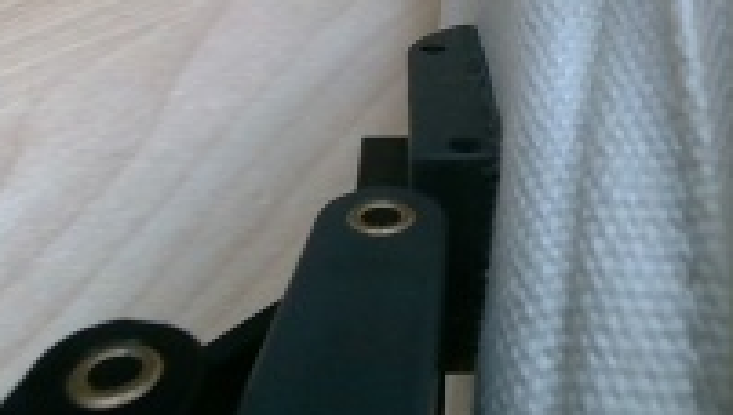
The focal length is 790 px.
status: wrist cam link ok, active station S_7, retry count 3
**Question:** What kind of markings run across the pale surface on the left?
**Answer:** wood grain streaks

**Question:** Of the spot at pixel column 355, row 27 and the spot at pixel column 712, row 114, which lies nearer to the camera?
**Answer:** the spot at pixel column 712, row 114

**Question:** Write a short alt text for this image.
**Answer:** Black gripper linkages on a pale wood-look surface, next to a light grey woven fabric.

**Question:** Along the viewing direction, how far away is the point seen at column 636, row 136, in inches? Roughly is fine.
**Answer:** around 3 inches

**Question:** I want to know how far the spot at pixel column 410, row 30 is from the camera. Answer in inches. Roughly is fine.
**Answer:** around 8 inches

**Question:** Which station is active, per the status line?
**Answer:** Station S_7

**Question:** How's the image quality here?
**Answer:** It's soft and low-resolution, with the fine detail a bit blurry.

